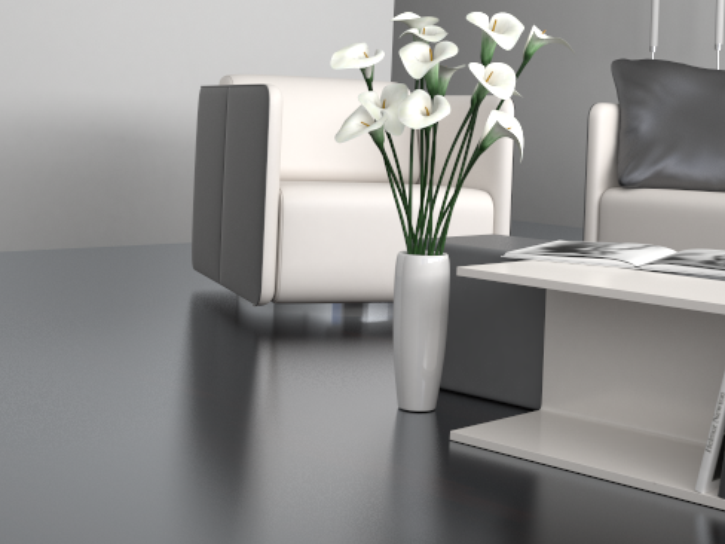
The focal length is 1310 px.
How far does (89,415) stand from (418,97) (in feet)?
2.82

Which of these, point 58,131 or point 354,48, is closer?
point 354,48

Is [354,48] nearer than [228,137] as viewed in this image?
Yes

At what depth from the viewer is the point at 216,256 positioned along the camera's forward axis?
13.3 ft

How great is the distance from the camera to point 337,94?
14.0ft

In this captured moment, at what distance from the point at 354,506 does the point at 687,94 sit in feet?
9.13

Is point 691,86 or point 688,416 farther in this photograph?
point 691,86

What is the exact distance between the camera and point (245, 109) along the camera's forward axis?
12.3ft

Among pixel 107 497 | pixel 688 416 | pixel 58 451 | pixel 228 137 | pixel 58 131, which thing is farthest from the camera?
pixel 58 131

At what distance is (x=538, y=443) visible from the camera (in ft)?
7.78

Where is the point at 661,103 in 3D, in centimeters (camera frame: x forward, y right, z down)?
(436, 101, -57)

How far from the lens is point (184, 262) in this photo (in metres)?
5.01

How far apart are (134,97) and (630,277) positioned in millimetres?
3492

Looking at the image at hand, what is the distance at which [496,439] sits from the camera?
2.39 m

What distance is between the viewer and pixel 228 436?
7.91 ft

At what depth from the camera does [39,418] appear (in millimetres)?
2492

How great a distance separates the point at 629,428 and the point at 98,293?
6.86 ft

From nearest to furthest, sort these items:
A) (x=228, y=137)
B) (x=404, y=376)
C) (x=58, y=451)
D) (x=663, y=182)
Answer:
(x=58, y=451) < (x=404, y=376) < (x=228, y=137) < (x=663, y=182)

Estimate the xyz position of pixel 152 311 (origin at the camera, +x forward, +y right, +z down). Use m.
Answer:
(3.80, -0.60, 0.11)

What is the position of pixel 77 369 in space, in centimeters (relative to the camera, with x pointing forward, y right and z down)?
(295, -62, 21)

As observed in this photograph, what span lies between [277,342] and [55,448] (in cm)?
113

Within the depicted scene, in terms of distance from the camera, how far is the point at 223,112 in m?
4.00

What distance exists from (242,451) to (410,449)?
0.97 feet
